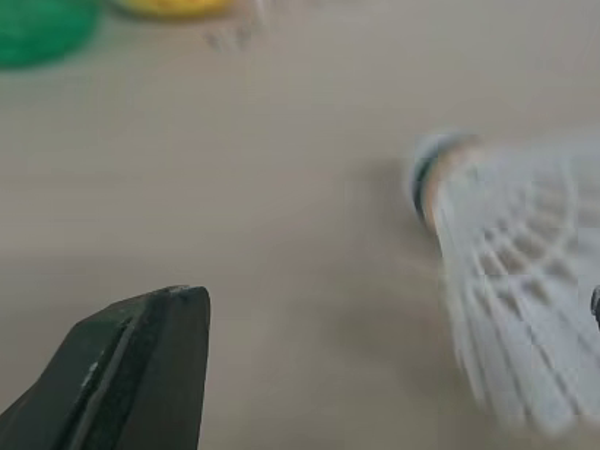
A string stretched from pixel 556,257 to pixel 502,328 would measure 27 millimetres.
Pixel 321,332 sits 138 millimetres from the camera.
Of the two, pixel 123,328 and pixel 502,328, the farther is pixel 502,328.
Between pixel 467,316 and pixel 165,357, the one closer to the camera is pixel 165,357.
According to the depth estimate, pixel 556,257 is 136 millimetres from the camera.
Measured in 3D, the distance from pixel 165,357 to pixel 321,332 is 66 millimetres.
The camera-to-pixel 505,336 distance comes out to 122 millimetres.
